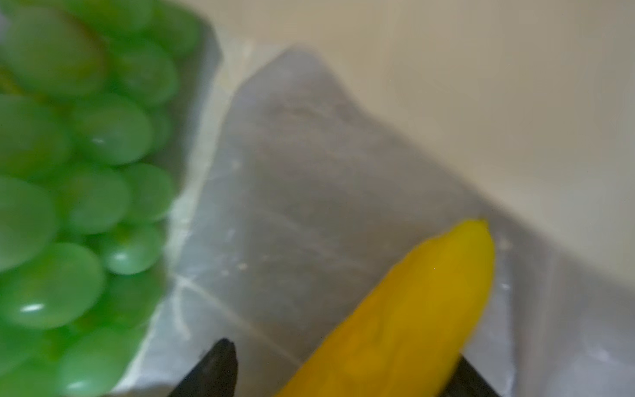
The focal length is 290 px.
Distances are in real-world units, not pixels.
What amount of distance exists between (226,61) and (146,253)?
6.6cm

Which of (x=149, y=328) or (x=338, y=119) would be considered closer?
(x=338, y=119)

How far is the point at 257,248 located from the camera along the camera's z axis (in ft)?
0.348

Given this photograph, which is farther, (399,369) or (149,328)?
(149,328)

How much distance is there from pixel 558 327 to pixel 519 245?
0.027 metres

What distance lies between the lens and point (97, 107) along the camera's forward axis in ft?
0.257

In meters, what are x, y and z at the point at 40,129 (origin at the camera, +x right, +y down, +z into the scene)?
(-0.063, -0.015, 0.070)

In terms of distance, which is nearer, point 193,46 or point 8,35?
point 8,35

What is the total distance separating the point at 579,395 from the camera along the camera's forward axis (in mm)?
89

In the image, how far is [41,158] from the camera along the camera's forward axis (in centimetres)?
7.1

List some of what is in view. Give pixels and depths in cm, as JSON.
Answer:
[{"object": "banana", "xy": [409, 322], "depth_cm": 7.5}]

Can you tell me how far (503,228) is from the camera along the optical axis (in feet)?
0.292

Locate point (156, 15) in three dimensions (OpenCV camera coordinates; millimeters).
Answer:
(-45, -48, 83)

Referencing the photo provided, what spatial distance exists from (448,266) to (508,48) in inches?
2.55

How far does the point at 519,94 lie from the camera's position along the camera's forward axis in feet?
0.277

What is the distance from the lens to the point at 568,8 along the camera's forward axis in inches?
3.13

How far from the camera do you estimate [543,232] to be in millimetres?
87
